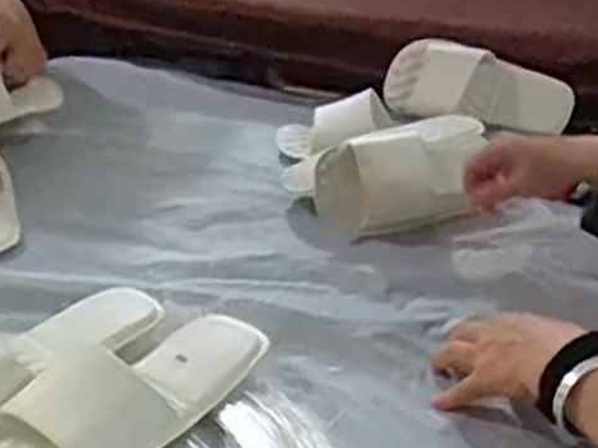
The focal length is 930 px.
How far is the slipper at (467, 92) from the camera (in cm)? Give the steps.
Edges: (384, 76), (575, 102)
Actual span across the line of sight ≈ 23.8 cm
Span in pixels = √((575 − 384)² + (102 − 76)²) = 193 px
Distance = focal length × actual span / span in pixels = 930 × 23.8 / 193 = 114.7 cm
